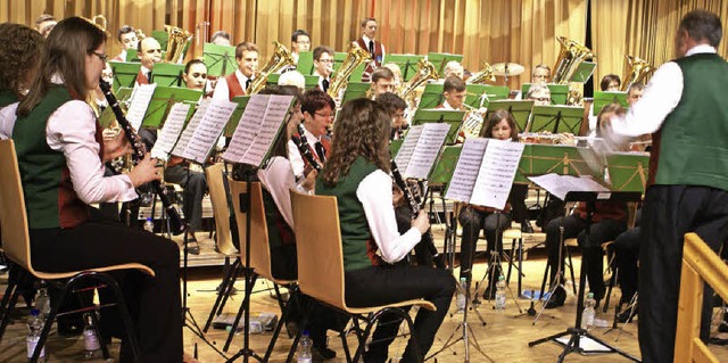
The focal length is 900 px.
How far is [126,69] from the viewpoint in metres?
6.97

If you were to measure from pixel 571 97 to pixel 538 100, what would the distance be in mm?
2111

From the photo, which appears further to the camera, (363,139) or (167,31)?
(167,31)

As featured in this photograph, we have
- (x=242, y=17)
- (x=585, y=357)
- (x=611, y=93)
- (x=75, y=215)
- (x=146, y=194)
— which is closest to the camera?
(x=75, y=215)

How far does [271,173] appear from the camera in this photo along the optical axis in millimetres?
4492

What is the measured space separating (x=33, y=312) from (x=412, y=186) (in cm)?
220

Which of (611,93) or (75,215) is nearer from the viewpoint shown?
(75,215)

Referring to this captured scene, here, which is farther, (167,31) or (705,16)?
(167,31)

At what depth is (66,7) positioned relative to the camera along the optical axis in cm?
984

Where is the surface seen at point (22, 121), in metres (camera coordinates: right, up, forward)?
(-1.33, 0.23, 3.49)

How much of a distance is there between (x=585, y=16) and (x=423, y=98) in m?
6.71

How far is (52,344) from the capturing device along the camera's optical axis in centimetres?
458

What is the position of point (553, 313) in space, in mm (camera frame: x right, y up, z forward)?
(1246, -868, 5918)

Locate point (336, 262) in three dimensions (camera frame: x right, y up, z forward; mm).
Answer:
(-110, -320, 3566)

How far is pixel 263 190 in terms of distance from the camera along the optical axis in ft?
14.7

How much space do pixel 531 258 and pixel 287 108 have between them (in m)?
4.77

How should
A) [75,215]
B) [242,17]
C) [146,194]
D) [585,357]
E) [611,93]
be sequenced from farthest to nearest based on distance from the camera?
[242,17], [611,93], [146,194], [585,357], [75,215]

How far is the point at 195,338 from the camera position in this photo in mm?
4887

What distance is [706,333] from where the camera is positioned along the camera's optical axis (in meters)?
4.31

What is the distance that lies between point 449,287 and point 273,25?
7.62 metres

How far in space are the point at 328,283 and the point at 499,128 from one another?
109 inches

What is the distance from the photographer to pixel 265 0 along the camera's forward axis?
10.9 metres

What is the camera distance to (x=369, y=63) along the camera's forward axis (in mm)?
9430
